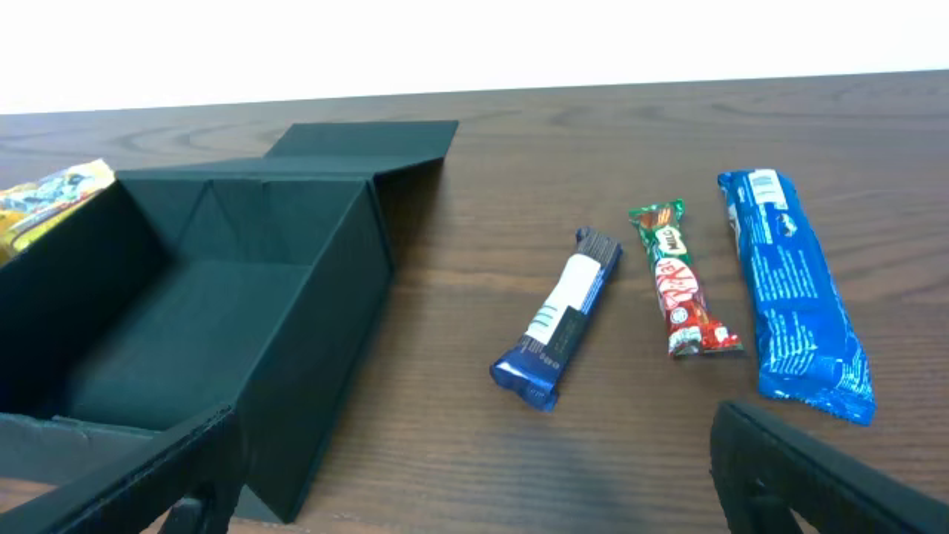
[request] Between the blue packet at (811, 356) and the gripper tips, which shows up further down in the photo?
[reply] The gripper tips.
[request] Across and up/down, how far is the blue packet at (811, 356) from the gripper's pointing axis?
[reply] Right: 16.4 centimetres, down: 6.5 centimetres.
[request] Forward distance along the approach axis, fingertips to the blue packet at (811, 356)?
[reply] 12.0 centimetres.
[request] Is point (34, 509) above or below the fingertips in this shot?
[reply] Below.
